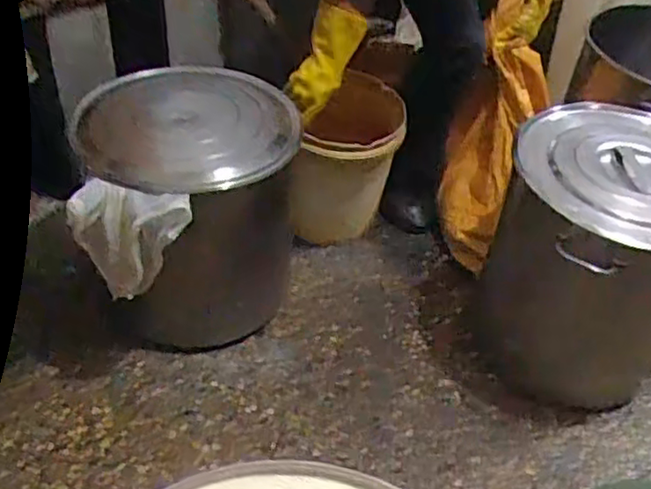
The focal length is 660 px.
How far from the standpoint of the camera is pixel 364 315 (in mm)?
1576

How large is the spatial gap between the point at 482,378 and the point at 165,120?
865 millimetres

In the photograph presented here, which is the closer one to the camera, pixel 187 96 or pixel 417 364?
pixel 187 96

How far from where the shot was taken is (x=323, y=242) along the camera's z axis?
5.750 ft

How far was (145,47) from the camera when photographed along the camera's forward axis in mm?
1665

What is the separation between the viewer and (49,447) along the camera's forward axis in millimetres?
1278

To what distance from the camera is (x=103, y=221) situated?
1176 mm

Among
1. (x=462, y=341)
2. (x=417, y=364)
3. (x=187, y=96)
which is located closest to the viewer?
(x=187, y=96)

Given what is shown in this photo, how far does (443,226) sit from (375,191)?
204mm

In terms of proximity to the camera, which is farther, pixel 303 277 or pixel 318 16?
pixel 303 277

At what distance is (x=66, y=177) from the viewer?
5.784ft

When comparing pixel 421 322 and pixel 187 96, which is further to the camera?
pixel 421 322

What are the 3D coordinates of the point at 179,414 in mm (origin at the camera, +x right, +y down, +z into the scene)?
(-297, 345, 1346)

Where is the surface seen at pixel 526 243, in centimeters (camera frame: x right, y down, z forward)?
(51.0, -0.3, 168.6)

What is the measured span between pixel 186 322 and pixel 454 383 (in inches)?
22.98

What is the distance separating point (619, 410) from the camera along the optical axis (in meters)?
1.419

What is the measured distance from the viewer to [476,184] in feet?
5.327

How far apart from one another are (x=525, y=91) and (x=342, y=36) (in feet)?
1.557

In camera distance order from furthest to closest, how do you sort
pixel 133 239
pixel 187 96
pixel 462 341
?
pixel 462 341, pixel 187 96, pixel 133 239

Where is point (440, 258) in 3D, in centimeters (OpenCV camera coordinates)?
(29.1, 3.5, 168.5)

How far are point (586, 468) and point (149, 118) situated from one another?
3.539 feet

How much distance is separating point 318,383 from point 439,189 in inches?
22.79

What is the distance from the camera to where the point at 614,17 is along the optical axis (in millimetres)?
1746
